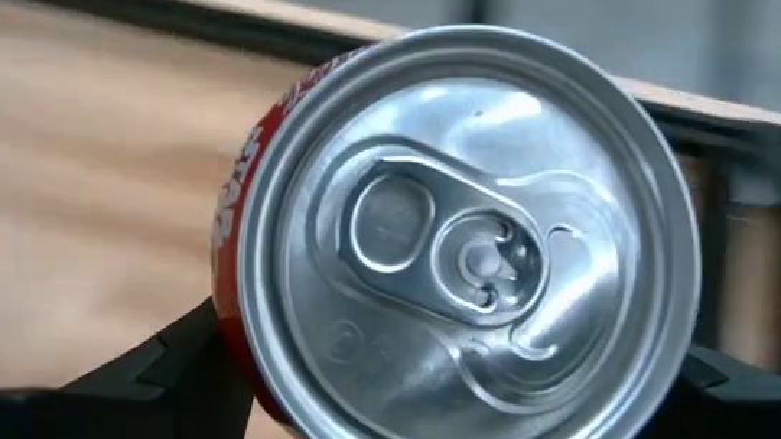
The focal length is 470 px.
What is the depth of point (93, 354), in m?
0.268
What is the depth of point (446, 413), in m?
0.061
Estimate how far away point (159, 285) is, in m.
0.276
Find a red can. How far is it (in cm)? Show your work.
Position in the image: (458, 249)
Edge pixels: (212, 249), (697, 249)
Size in the image = 697 - 212 = 485 px
True size ~ 7.0 cm
Depth = focal length * true size / size in the image = 470 * 7.0 / 485 = 6.8 cm
